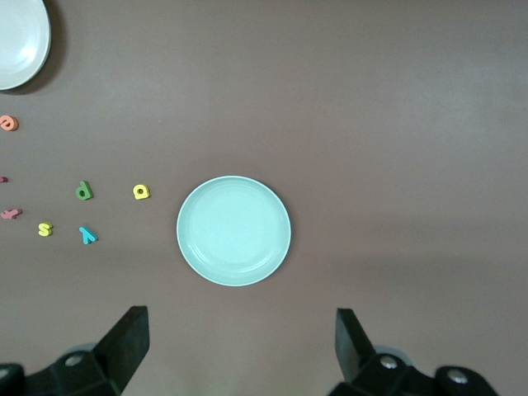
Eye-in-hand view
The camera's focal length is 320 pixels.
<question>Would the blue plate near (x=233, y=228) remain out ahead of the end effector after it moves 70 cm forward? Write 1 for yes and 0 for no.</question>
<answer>0</answer>
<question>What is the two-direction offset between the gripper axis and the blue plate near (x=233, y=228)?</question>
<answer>4.3 cm to the left, then 4.0 cm down</answer>
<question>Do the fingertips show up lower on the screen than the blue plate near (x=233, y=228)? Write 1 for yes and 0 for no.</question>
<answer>1</answer>
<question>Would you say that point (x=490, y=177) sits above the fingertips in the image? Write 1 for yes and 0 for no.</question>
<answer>1</answer>
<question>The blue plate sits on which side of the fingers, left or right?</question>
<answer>left</answer>
